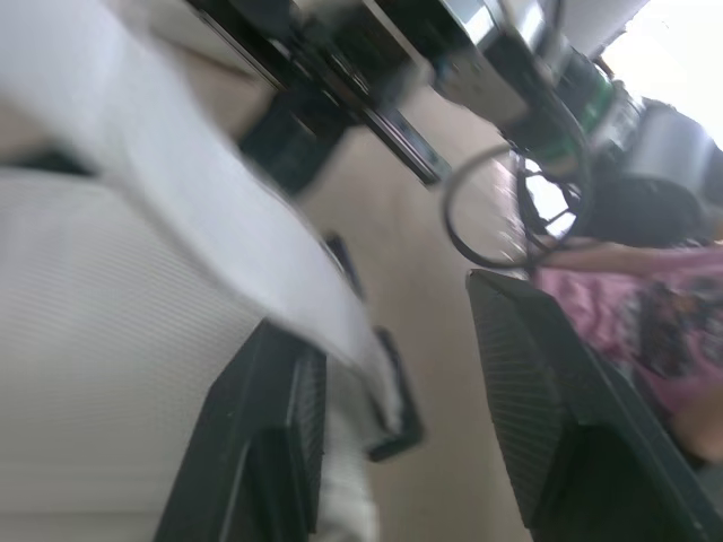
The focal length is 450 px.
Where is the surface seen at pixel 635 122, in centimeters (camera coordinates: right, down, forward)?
(16.2, -8.6, 26.6)

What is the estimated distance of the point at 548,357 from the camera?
64 mm

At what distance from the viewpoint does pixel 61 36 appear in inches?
2.88

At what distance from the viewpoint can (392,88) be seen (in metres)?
0.173

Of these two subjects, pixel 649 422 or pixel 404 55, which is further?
pixel 404 55

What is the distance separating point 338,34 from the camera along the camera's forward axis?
159 mm

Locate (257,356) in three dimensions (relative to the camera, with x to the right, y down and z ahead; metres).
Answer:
(-0.016, 0.014, 0.067)

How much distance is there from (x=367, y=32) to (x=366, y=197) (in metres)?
0.130

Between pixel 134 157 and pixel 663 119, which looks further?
pixel 663 119

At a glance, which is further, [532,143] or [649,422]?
[532,143]

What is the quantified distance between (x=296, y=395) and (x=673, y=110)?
307 mm

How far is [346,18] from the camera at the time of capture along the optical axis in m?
0.155

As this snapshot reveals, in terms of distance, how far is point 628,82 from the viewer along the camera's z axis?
26.2 centimetres

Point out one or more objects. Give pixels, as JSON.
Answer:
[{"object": "white strap", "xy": [225, 237]}]

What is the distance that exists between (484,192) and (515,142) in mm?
184

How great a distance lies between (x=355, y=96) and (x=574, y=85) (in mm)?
141

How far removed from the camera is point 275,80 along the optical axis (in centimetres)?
18.1

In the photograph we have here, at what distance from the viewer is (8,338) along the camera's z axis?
4.28 inches
